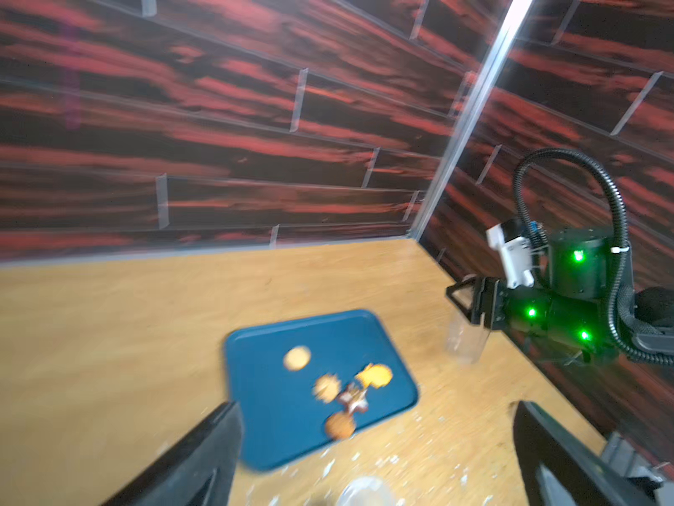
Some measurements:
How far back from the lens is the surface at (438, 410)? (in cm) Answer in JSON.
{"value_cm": 49.4}

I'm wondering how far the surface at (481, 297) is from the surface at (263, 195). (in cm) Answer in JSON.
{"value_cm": 49.4}

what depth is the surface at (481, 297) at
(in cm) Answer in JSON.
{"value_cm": 35.0}

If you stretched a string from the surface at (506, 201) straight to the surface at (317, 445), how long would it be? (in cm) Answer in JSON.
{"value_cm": 69.0}

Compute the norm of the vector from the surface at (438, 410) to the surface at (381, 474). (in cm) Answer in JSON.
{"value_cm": 15.8}

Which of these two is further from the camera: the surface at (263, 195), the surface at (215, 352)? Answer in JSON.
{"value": "surface at (263, 195)"}

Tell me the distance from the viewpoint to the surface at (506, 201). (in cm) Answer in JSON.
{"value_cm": 71.2}

